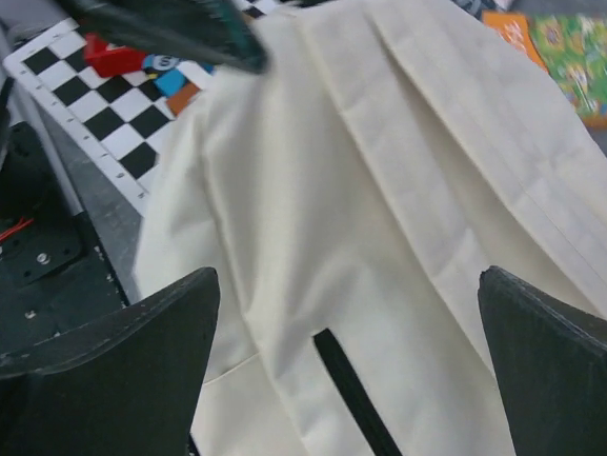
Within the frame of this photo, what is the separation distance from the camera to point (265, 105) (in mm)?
244

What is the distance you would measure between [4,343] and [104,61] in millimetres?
327

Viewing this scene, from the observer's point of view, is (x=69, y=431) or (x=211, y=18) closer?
(x=69, y=431)

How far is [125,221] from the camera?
1.601 feet

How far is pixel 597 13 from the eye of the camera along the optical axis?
520 mm

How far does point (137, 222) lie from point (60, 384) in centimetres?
43.3

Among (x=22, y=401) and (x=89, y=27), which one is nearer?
(x=22, y=401)

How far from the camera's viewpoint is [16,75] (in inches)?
23.58

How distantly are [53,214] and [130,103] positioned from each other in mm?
155

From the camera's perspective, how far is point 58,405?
7.3 centimetres

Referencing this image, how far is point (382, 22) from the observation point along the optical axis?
266 millimetres

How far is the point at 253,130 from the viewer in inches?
9.65

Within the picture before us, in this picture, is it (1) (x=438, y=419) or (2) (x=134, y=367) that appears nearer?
(2) (x=134, y=367)

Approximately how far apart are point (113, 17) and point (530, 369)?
221mm

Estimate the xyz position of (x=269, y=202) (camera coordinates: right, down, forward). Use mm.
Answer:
(-18, -14, 262)

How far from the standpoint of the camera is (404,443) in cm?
29.0

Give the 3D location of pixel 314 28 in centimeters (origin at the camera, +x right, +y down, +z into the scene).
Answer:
(0.6, -10.8, 24.7)
